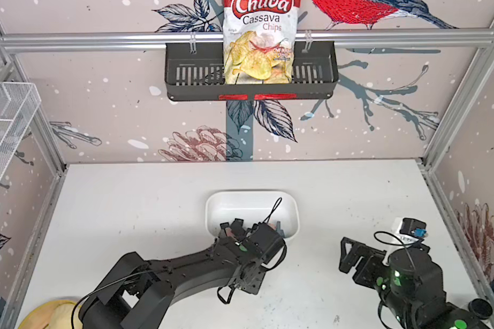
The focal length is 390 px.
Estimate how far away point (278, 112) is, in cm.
117.1
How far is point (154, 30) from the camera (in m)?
0.968
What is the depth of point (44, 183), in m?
1.227
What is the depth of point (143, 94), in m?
1.094
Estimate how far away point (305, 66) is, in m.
0.957
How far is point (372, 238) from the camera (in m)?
0.614
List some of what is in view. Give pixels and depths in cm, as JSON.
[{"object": "black eraser", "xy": [238, 227], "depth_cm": 103.5}, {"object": "clear jar black lid", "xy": [480, 307], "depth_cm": 81.2}, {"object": "Chuba cassava chips bag", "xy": [259, 7], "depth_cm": 86.5}]
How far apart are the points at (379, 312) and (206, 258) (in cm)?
32.5
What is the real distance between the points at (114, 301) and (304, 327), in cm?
51.5
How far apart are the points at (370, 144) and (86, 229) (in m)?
0.897
